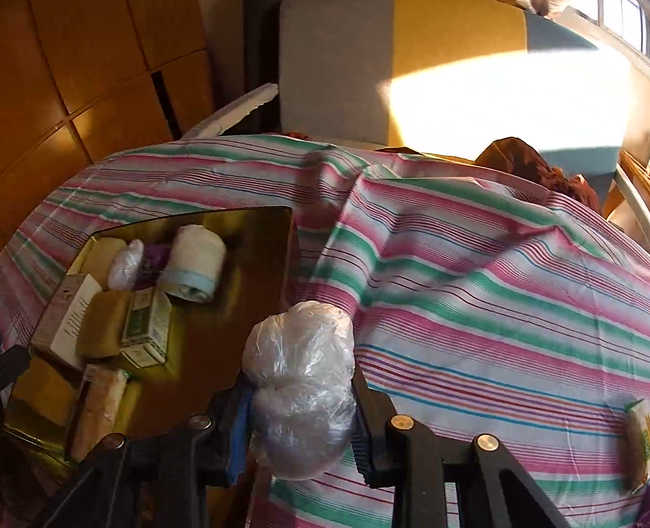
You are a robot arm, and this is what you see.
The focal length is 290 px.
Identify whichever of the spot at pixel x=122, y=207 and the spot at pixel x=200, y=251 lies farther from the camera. That's the spot at pixel x=122, y=207.
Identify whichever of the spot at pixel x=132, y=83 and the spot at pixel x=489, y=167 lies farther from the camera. That's the spot at pixel x=132, y=83.
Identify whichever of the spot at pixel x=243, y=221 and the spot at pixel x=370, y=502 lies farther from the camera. That's the spot at pixel x=243, y=221.
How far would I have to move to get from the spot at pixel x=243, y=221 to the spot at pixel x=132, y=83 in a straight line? Looks like 100.8cm.
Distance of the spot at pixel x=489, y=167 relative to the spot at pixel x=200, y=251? approx 52.5cm
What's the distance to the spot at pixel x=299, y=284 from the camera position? About 26.8cm.
